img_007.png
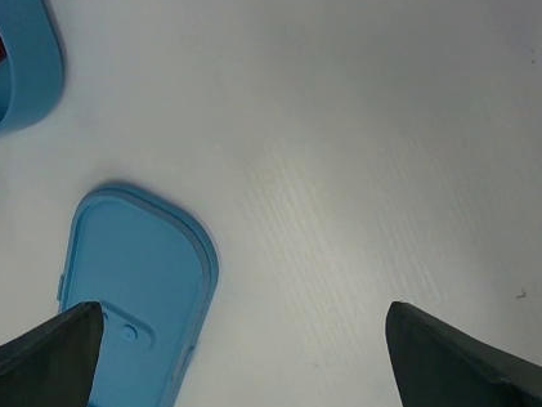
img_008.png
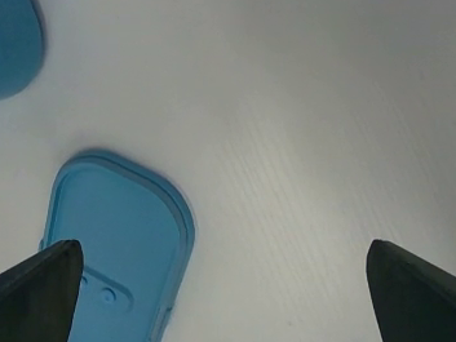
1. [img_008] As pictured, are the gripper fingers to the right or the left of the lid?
right
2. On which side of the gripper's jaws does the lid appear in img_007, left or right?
left
